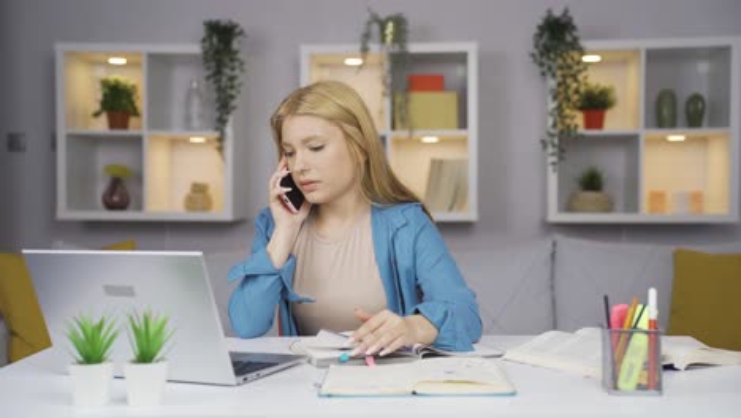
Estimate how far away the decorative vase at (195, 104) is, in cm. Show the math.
Endpoints: (194, 79), (194, 130)
Real span ~ 21.8 cm
Span in pixels = 130 - 79 = 51 px
Focal length ~ 920 px
Distance = focal length * real span / span in pixels = 920 * 21.8 / 51 = 393.3 cm
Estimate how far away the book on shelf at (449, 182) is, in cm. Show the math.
Endpoints: (446, 158), (446, 212)
Real span ~ 22.1 cm
Span in pixels = 212 - 158 = 54 px
Distance = focal length * real span / span in pixels = 920 * 22.1 / 54 = 376.5 cm
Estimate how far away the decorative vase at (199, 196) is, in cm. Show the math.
Endpoints: (198, 181), (198, 212)
Real span ~ 12.7 cm
Span in pixels = 212 - 181 = 31 px
Distance = focal length * real span / span in pixels = 920 * 12.7 / 31 = 376.9 cm
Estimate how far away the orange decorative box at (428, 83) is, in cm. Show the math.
Endpoints: (407, 82), (444, 82)
Real span ~ 15.2 cm
Span in pixels = 444 - 407 = 37 px
Distance = focal length * real span / span in pixels = 920 * 15.2 / 37 = 377.9 cm
